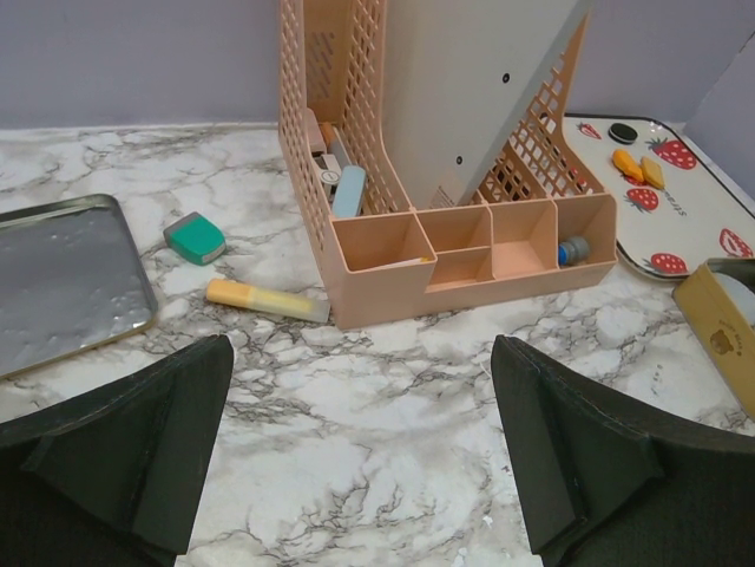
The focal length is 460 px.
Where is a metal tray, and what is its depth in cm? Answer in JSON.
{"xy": [77, 294], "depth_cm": 42.6}
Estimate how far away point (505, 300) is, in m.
0.51
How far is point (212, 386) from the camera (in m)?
0.13
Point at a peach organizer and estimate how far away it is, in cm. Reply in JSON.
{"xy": [488, 251], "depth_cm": 47.1}
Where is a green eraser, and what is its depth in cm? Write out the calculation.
Pixel: (197, 241)
Edges: (177, 221), (215, 259)
Size in pixels = sqrt((215 - 177)^2 + (259 - 221)^2) = 54 px
Real size: about 5.7 cm
Distance from the camera = focal length * real size / size in pixels = 460 * 5.7 / 54 = 48.6 cm
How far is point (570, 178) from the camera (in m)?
0.56
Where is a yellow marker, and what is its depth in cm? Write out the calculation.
Pixel: (227, 292)
Edges: (207, 288), (328, 312)
Size in pixels = sqrt((328 - 207)^2 + (312 - 288)^2) = 123 px
Real size: about 11.7 cm
Distance from the camera = focal length * real size / size in pixels = 460 * 11.7 / 123 = 43.8 cm
